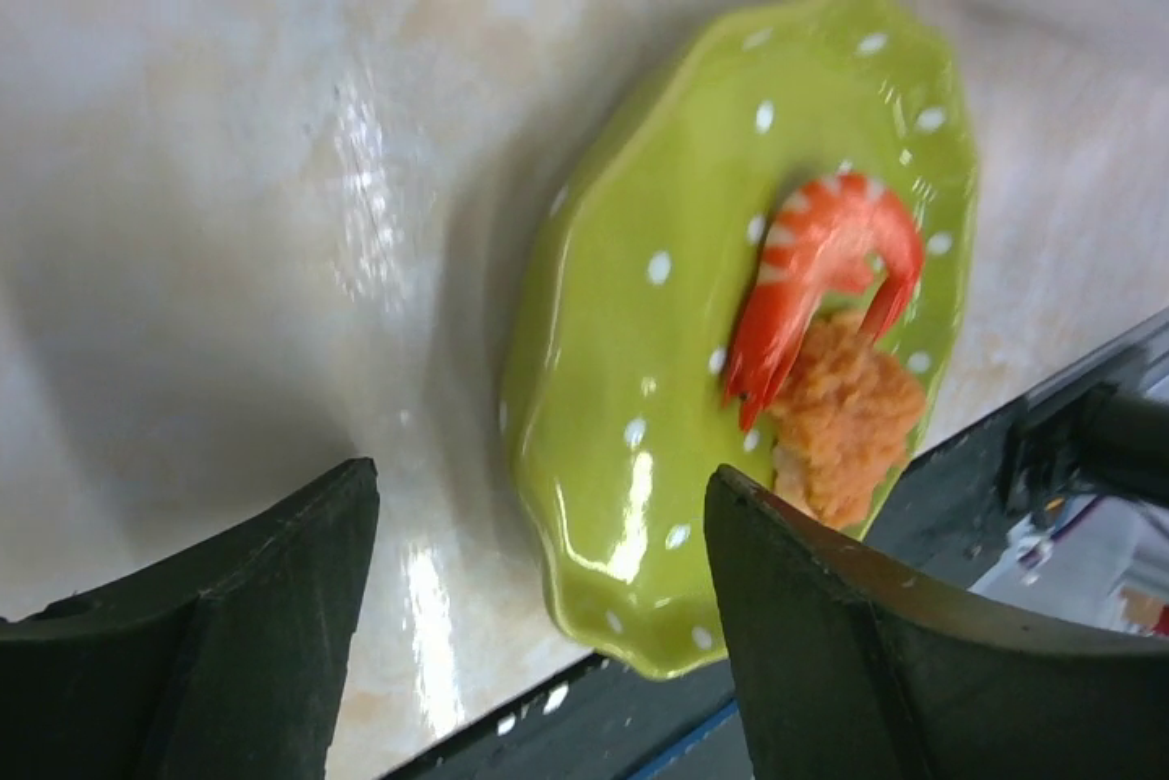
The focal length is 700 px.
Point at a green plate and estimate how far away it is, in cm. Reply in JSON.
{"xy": [812, 88], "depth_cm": 18.7}
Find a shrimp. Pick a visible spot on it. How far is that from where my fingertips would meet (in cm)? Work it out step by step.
Where the fingertips would meet: at (534, 481), depth ~ 14.9 cm
Shrimp: at (845, 218), depth ~ 18.5 cm
Ahead = object depth - fingertip depth = 18.5 - 14.9 = 3.6 cm
Right of the fingertips ~ 8.2 cm
Down from the fingertips ~ -6.5 cm
Distance = sqrt(ahead**2 + right**2 + down**2) = sqrt(3.6**2 + 8.2**2 + (-6.5)**2) = 11.1 cm
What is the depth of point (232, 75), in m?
0.115
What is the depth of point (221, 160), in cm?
11.8
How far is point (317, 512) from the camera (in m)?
0.113
